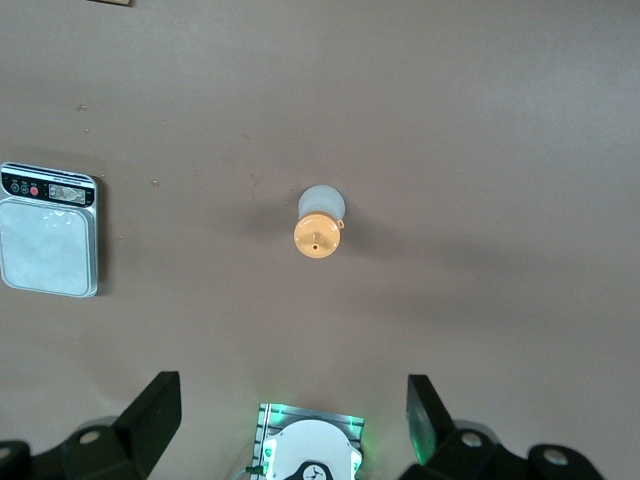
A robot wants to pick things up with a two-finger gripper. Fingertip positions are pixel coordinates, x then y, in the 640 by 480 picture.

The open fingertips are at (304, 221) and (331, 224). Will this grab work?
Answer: No

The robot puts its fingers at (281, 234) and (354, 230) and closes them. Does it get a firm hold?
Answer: Yes

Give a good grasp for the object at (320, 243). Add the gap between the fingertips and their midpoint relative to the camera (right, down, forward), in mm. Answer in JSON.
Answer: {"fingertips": [[287, 226], [347, 237]], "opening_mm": 72, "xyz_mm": [-6, -11, 461]}

